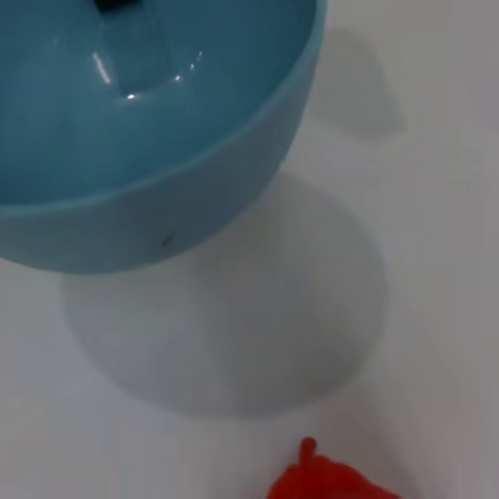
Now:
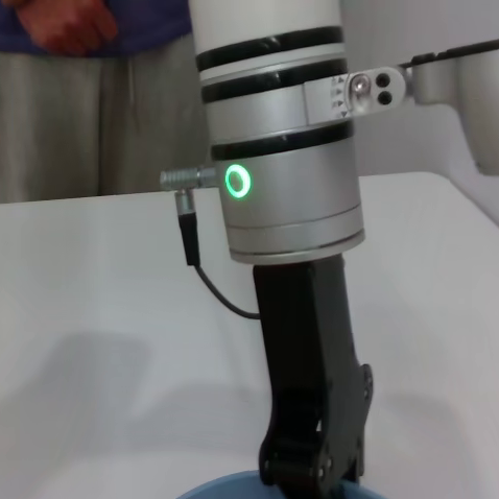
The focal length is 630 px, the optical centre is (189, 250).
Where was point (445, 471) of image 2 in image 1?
[376, 237]
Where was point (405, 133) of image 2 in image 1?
out of view
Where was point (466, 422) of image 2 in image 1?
[401, 171]
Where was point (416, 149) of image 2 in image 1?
out of view
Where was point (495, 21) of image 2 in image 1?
out of view
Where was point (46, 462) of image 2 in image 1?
out of view
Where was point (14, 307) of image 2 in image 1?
out of view
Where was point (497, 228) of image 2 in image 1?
out of view
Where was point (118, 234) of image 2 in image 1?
out of view
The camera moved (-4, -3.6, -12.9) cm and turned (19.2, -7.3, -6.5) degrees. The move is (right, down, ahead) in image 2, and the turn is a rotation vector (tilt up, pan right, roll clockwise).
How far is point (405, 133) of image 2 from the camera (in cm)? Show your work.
Match in image 1: out of view, so can't triangulate
Depth ~ 80.9 cm
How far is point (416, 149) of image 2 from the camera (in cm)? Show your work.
Match in image 1: out of view, so can't triangulate
Depth ~ 78.8 cm
